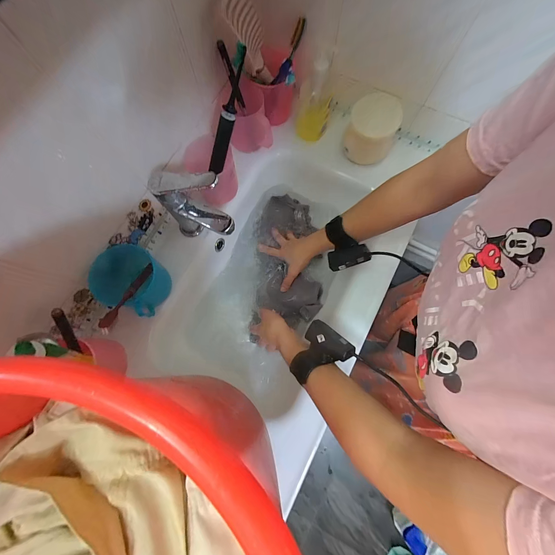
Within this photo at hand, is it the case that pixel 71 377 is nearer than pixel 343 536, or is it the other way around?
pixel 71 377

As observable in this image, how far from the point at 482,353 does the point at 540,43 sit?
0.482m

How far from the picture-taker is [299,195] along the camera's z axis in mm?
621

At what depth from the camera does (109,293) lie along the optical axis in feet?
1.381

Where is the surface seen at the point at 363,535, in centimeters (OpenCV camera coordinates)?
(36.5, 109.3, 108.6)

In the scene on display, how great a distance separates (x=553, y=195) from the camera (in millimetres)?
178

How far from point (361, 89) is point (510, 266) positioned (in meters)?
0.525

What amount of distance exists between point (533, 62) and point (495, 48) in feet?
0.202

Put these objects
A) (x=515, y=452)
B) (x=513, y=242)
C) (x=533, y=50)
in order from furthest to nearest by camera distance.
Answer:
1. (x=533, y=50)
2. (x=513, y=242)
3. (x=515, y=452)

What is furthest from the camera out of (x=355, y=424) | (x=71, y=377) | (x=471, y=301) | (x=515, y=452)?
(x=355, y=424)

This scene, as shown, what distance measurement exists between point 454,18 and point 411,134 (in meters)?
0.199

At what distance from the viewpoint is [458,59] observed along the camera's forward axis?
41.2 cm

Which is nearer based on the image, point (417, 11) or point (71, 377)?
point (71, 377)

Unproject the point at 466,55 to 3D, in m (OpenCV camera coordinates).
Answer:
(0.297, -0.349, 0.403)

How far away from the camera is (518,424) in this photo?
0.161 meters

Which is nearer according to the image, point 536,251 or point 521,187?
point 536,251

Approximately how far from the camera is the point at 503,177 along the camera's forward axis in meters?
0.218

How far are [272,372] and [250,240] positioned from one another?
29.9cm

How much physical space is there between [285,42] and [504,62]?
1.613 ft

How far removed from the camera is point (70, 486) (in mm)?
177

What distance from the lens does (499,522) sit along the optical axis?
0.160m

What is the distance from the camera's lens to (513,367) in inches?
6.67

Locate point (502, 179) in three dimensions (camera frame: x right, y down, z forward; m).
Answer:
(0.192, -0.084, 0.219)
